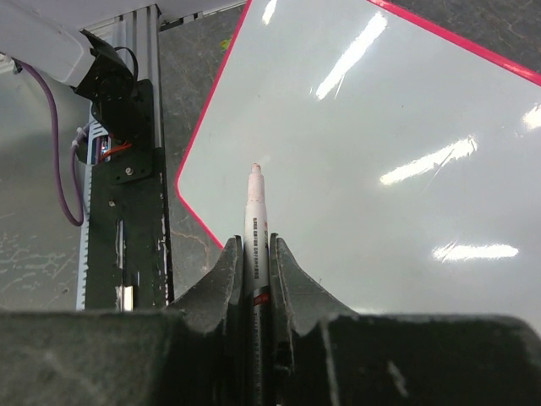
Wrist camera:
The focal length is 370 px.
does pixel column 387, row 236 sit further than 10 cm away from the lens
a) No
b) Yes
b)
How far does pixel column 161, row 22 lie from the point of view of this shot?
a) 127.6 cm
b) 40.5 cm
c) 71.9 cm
c)
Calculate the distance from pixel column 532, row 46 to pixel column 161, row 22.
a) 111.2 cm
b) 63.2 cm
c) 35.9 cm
b)
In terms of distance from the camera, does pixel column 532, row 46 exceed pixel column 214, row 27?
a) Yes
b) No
b)
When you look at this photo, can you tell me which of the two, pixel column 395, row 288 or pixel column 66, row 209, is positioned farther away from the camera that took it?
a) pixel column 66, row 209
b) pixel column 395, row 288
a)
